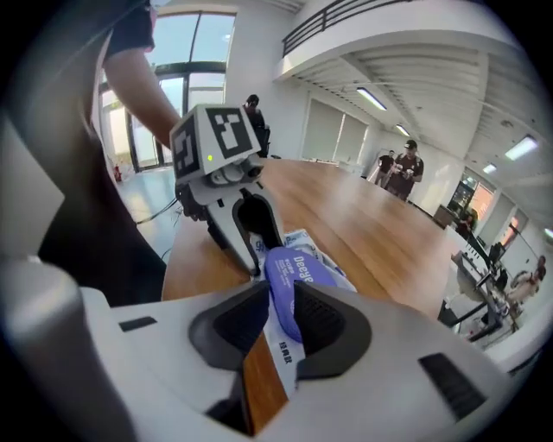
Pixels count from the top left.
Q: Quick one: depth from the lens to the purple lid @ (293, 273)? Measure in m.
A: 0.145 m
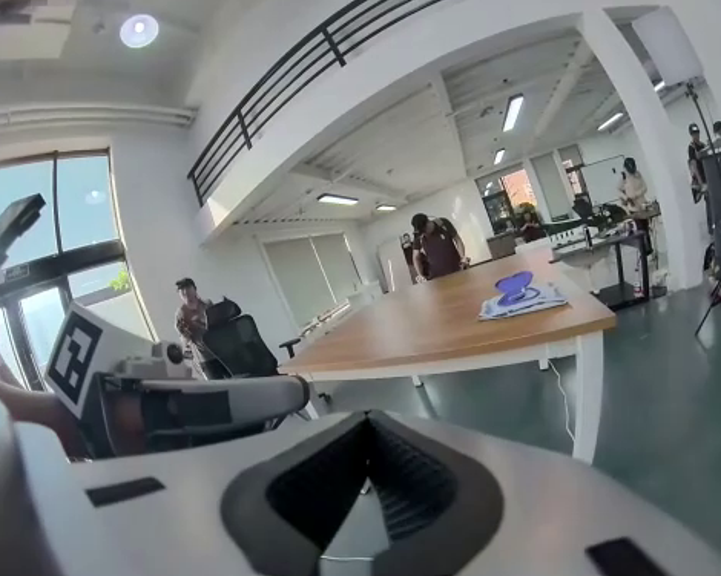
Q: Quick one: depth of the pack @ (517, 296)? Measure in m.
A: 0.541 m
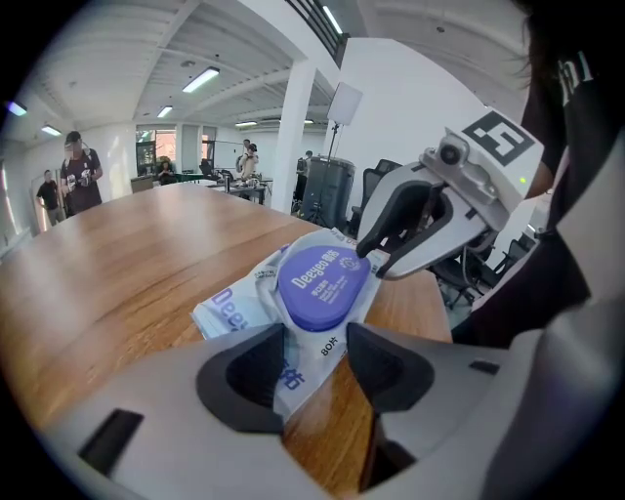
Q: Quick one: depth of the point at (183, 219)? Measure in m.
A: 0.243 m
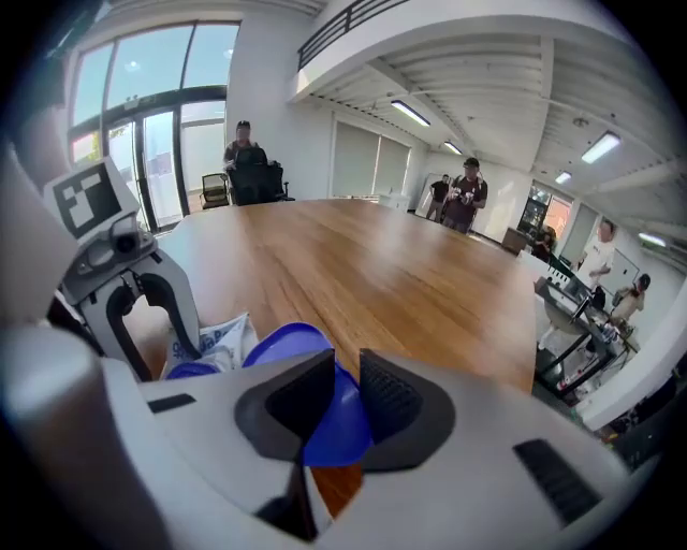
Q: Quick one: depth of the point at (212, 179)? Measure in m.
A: 2.538 m
